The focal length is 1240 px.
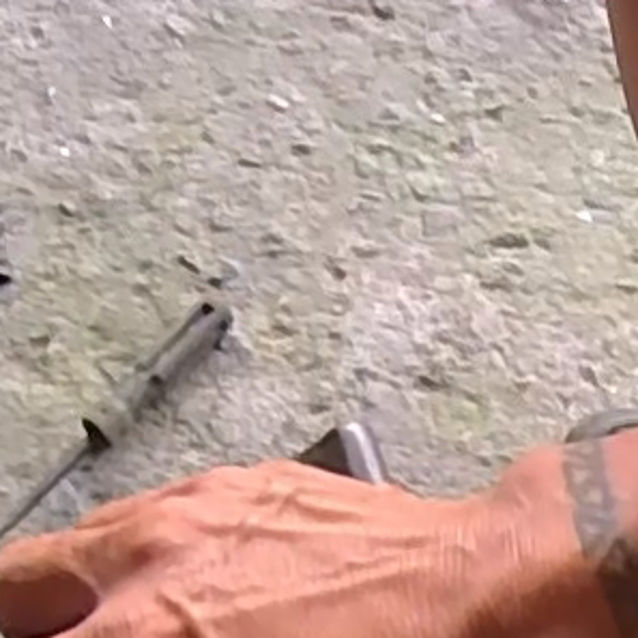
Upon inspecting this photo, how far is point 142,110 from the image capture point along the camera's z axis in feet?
2.36

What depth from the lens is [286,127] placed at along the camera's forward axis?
28.07 inches

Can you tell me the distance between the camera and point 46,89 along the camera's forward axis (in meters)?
0.73

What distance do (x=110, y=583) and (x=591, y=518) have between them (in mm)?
110

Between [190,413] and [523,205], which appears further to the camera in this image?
[523,205]

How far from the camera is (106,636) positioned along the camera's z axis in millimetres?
274

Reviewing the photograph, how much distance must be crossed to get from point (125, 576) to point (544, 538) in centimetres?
9.4

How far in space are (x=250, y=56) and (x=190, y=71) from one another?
3.8 centimetres

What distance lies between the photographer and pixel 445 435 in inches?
23.98

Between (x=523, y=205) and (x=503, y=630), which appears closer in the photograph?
(x=503, y=630)

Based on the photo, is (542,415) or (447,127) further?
(447,127)

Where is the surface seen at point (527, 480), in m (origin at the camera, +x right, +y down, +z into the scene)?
(0.047, 0.036, 0.286)

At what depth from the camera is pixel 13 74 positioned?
73.9 cm

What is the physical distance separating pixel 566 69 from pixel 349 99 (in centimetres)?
13.3

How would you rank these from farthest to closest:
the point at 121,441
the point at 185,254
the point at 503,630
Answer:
1. the point at 185,254
2. the point at 121,441
3. the point at 503,630

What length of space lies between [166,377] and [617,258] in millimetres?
250

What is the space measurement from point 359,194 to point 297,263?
5.8cm

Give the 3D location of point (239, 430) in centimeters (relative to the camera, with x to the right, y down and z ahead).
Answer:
(-3.9, 5.4, 60.9)

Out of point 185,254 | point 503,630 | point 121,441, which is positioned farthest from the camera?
point 185,254

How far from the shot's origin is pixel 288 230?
67.6 cm

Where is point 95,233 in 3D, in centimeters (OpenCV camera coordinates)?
(-12.2, -4.7, 67.8)

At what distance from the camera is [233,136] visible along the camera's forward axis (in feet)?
2.33

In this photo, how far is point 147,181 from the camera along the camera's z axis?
0.69m
